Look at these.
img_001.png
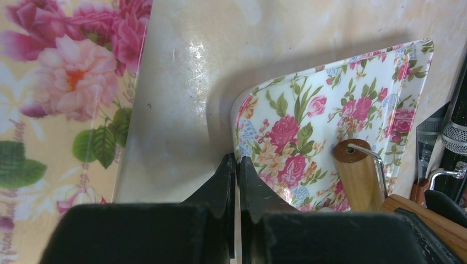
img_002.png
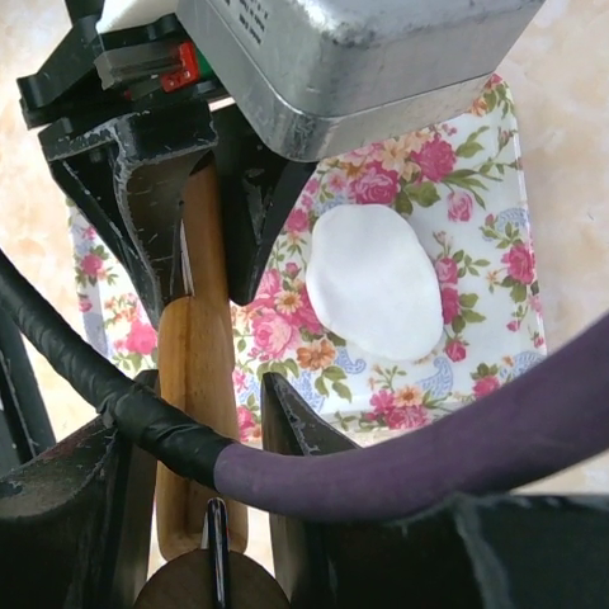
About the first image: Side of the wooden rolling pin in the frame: right.
